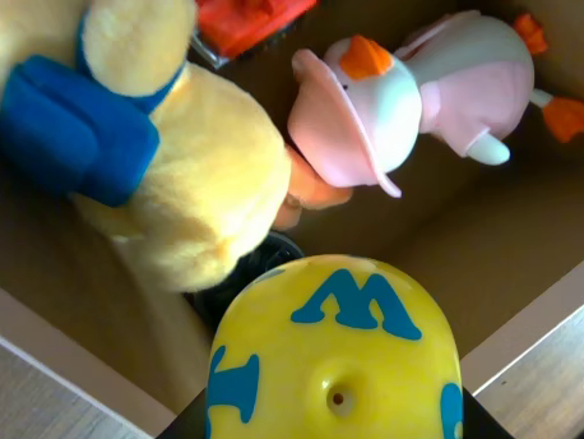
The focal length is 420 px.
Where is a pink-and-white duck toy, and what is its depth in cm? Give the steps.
Pixel: (448, 88)
Endpoints: (292, 138), (533, 75)
Span in the image = √((533 − 292)² + (138 − 75)²) = 249 px
True span ≈ 9.9 cm
Depth = focal length × true span ÷ span in the image = 420 × 9.9 ÷ 249 = 16.7 cm
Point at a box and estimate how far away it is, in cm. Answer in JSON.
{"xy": [519, 235], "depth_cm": 17.9}
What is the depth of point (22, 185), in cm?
12.6
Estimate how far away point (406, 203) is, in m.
0.220
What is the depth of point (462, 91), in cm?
15.8
